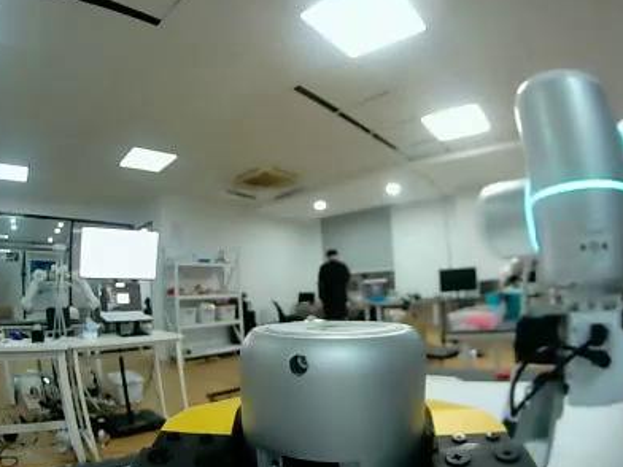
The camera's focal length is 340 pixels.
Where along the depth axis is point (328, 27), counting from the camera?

1.86 m

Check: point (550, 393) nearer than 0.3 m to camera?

yes

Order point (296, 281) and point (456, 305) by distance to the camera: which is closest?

point (456, 305)

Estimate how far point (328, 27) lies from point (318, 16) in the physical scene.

0.12 m

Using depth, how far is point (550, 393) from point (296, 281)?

6.25 m

